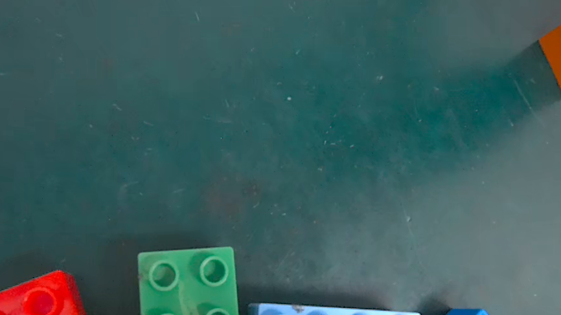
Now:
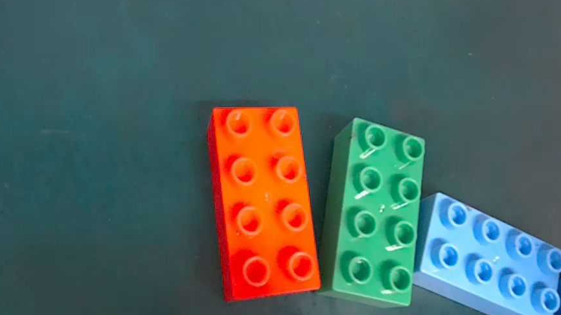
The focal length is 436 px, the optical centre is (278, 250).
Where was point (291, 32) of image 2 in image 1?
[55, 151]
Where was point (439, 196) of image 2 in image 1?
[262, 308]
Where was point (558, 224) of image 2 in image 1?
[423, 263]
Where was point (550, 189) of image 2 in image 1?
[408, 226]
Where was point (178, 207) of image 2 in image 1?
out of view
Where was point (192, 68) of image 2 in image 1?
out of view
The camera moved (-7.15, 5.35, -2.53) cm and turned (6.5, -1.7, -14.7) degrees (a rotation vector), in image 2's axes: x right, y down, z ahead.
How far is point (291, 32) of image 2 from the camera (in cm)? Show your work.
Match in image 1: (55, 151)
Lens distortion: small, but non-square pixels can throw off triangulation
Depth by eye ~ 18.5 cm
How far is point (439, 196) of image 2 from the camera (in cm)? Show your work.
Match in image 1: (262, 308)
Lens distortion: small
Without the rotation = (262, 308) rotated by (-6.5, 1.7, 14.7) degrees = (254, 354)
Disparity in x = 254 - 439 = -185 px
Pixels from centre = 254 - 278 = -24 px
Depth = (focal length * move right - pixels from centre * move ahead) / disparity = (436 * (-7.15) - (-24) * (-2.53)) / (-185) = (-3117.4 - 60.72) / (-185) = -3178.12 / (-185) = 17.2 cm
